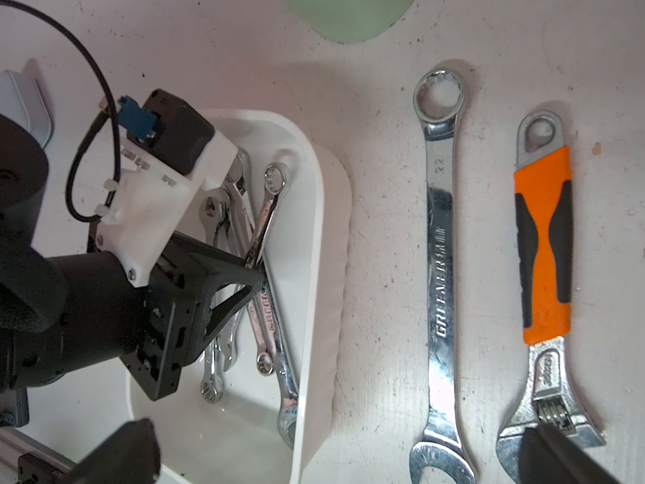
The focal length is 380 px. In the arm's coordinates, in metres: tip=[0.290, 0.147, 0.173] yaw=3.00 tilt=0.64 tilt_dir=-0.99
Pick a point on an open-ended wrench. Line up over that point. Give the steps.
Open-ended wrench: at (440, 452)
Spot straight below the gripper: (465, 315)
Offset right in the image ≈ -0.014 m
Offset up in the image ≈ -0.083 m
Image right, in the arm's axes = (cos(yaw), sin(yaw)) = (cos(3.00), sin(3.00)) = (-0.990, 0.141)
Image up, in the arm's axes = (-sin(yaw), cos(yaw)) = (-0.141, -0.990)
Move = offset right × image right + offset up × image up = -0.014 × (-0.990, 0.141) + (-0.083) × (-0.141, -0.990) = (0.026, 0.080) m
New position = tip + move = (0.290, 0.147) + (0.026, 0.080) = (0.316, 0.227) m
Distance to move = √(0.026² + 0.080²) = 0.084 m
Already lined up (within 0.02 m)? 0.084 ≥ 0.02, so no
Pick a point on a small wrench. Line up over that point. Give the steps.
Small wrench: at (549, 403)
Spot straight below the gripper: (465, 315)
Offset right in the image ≈ 0.048 m
Offset up in the image ≈ -0.041 m
Image right, in the arm's axes = (cos(yaw), sin(yaw)) = (cos(3.00), sin(3.00)) = (-0.990, 0.141)
Image up, in the arm's axes = (-sin(yaw), cos(yaw)) = (-0.141, -0.990)
Move = offset right × image right + offset up × image up = 0.048 × (-0.990, 0.141) + (-0.041) × (-0.141, -0.990) = (-0.042, 0.047) m
New position = tip + move = (0.290, 0.147) + (-0.042, 0.047) = (0.248, 0.194) m
Distance to move = √((-0.042)² + 0.047²) = 0.063 m
Already lined up (within 0.02 m)? 0.063 ≥ 0.02, so no
